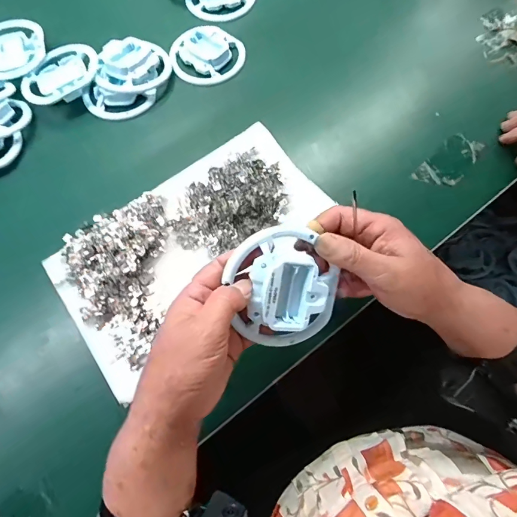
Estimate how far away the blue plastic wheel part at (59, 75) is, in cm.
47.1
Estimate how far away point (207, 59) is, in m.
0.481
